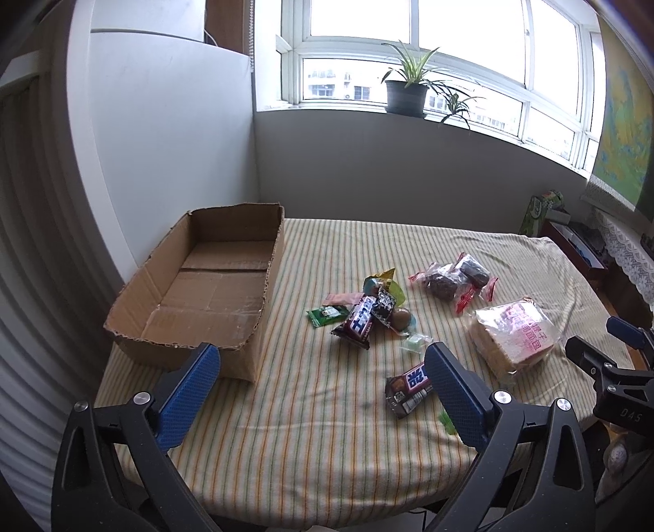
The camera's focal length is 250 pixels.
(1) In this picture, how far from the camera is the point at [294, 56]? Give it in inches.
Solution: 40.2 inches
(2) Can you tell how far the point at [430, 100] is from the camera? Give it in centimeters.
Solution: 118.3 centimeters
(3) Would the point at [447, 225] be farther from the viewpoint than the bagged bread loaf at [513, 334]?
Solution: yep
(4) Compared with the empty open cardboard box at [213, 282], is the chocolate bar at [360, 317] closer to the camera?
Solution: yep
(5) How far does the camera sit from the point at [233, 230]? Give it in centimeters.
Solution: 38.8 centimeters
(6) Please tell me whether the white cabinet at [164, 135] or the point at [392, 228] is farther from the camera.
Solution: the point at [392, 228]
